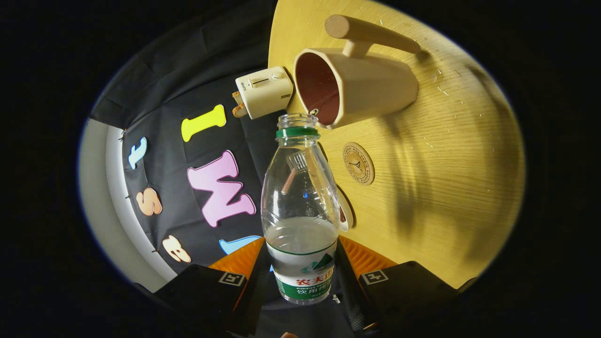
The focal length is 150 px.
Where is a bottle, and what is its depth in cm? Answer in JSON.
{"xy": [299, 197], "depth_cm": 9.6}
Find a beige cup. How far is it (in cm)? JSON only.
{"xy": [353, 85], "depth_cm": 8.0}
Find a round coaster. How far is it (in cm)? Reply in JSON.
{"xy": [358, 160], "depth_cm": 27.9}
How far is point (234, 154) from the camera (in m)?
0.645
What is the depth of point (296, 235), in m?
0.095
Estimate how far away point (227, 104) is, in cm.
64.9
